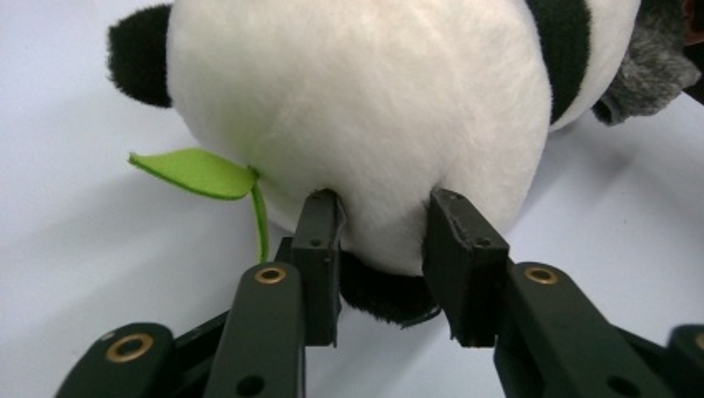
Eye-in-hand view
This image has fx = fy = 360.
Locate a black-and-white plush panda toy and estimate the distance from the camera (meters). Format: JSON

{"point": [366, 108], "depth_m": 0.098}

Give me the depth of the surface at (97, 254). Answer in meters. Format: JSON

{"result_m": 0.135}

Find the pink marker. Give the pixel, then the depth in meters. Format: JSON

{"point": null, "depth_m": null}

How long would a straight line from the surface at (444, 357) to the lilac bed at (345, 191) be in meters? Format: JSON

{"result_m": null}

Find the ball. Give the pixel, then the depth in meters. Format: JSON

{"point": null, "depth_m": null}

